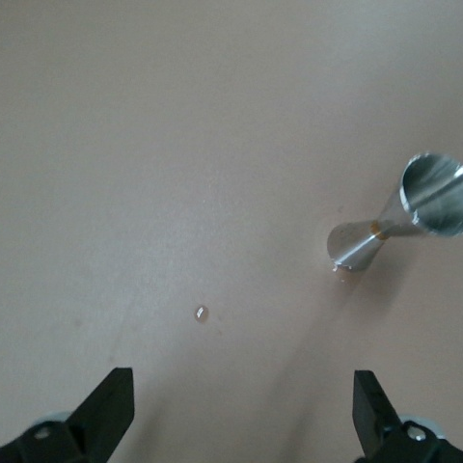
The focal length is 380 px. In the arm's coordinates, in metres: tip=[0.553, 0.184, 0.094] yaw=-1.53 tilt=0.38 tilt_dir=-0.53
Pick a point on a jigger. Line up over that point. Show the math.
Jigger: at (435, 200)
Where the gripper would land: (224, 357)
Offset right in the image ≈ 0.117 m
Offset up in the image ≈ 0.091 m
Image right, in the arm's axes = (cos(yaw), sin(yaw)) = (cos(-1.53), sin(-1.53)) = (0.041, -0.999)
Image up, in the arm's axes = (-sin(yaw), cos(yaw)) = (0.999, 0.041)
Move = offset right × image right + offset up × image up = 0.117 × (0.041, -0.999) + 0.091 × (0.999, 0.041) = (0.096, -0.113) m
New position = tip + move = (0.553, 0.184) + (0.096, -0.113) = (0.649, 0.071) m
Distance to move = √(0.096² + (-0.113)²) = 0.148 m
Lined up before the move (within 0.02 m)? 0.148 ≥ 0.02, so no
